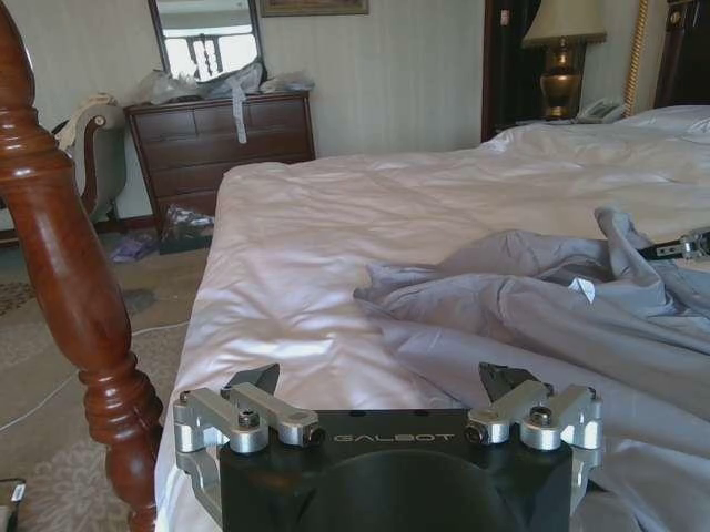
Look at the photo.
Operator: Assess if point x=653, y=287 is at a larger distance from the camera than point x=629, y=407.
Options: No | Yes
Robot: Yes
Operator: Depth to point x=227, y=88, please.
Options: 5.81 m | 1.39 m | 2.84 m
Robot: 2.84 m
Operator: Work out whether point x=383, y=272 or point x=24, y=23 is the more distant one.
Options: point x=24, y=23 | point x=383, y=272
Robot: point x=24, y=23
